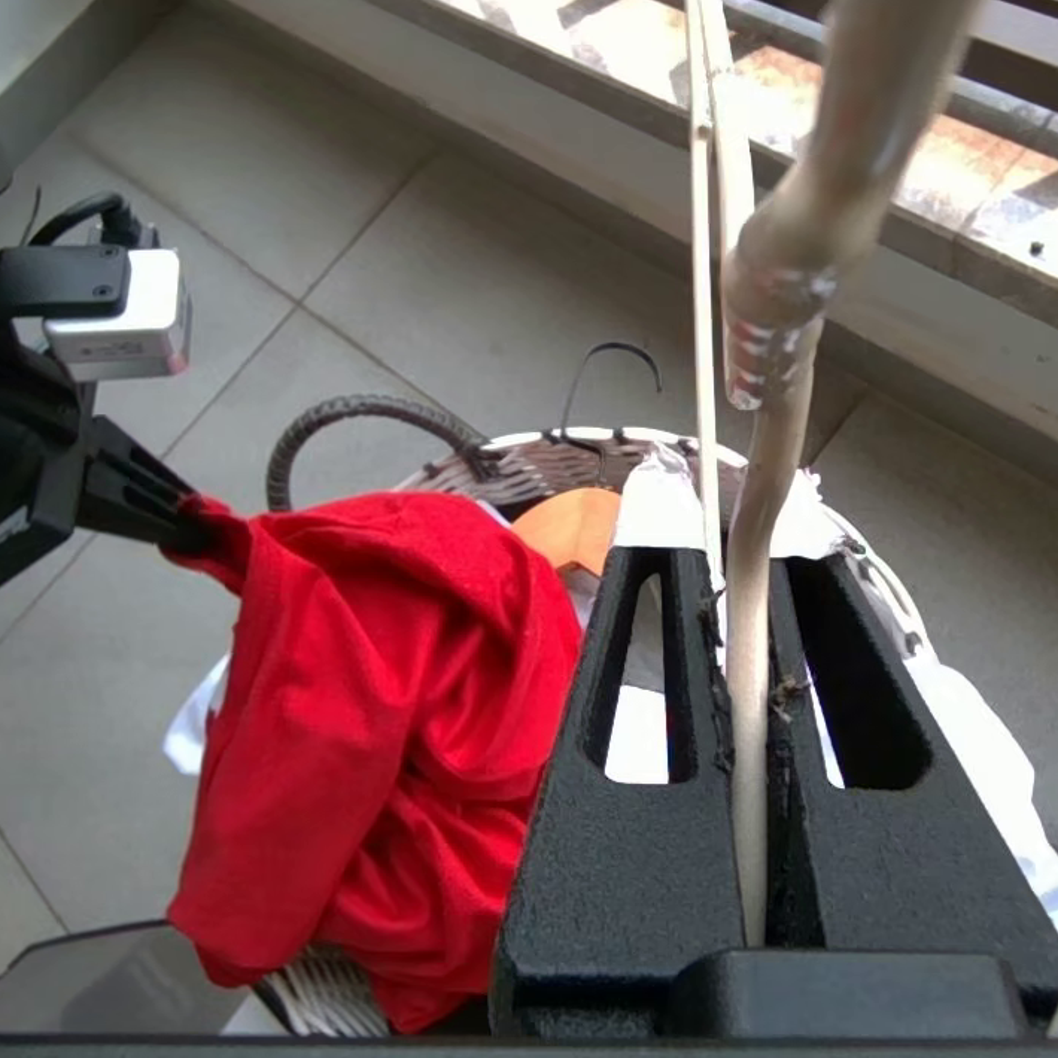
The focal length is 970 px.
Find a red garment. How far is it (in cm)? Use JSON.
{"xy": [377, 701], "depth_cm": 39.3}
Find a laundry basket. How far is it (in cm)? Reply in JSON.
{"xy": [511, 465], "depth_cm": 54.2}
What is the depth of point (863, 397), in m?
0.836
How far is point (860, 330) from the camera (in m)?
0.765
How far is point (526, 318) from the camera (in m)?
0.973
